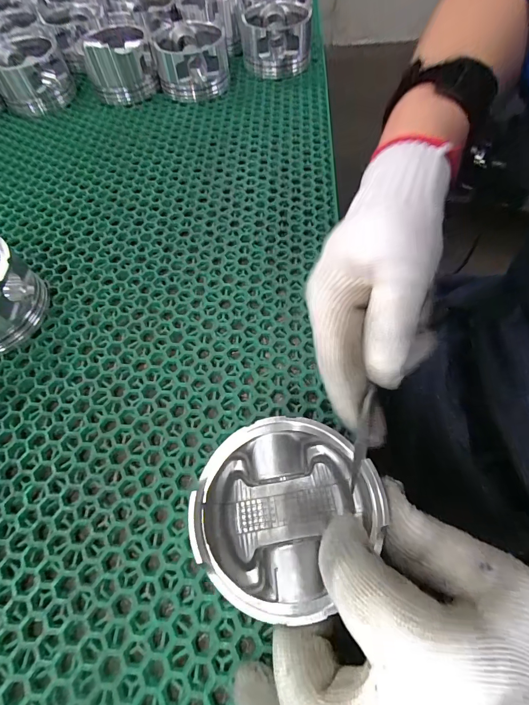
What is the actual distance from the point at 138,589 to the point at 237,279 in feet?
0.663

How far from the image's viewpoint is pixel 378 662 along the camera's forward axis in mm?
110

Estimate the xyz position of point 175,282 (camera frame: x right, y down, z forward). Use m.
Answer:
(-0.068, -0.054, 0.263)

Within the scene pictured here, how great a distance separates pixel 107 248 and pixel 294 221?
156 millimetres

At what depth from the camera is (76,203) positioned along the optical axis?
12.01 inches

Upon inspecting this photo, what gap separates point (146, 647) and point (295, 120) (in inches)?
16.96

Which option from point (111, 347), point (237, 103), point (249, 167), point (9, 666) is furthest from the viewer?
point (237, 103)

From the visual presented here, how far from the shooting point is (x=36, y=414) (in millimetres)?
217

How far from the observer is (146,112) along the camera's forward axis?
36.4cm

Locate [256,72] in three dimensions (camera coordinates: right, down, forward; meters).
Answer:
(-0.009, -0.313, 0.381)

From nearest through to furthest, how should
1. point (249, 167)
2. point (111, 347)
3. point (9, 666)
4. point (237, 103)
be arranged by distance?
1. point (9, 666)
2. point (111, 347)
3. point (249, 167)
4. point (237, 103)

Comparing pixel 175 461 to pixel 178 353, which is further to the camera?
pixel 178 353

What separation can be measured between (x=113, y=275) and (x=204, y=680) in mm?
255

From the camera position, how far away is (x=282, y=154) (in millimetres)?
328

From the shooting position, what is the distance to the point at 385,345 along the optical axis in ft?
0.528

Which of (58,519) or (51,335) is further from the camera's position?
(51,335)

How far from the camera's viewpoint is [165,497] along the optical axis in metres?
0.193

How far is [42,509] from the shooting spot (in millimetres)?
191

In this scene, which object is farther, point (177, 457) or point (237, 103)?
point (237, 103)

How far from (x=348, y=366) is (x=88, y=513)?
16.4 centimetres

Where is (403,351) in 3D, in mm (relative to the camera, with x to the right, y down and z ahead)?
(66, -1, 162)

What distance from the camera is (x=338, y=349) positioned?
0.534 feet

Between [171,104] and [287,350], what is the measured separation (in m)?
0.320
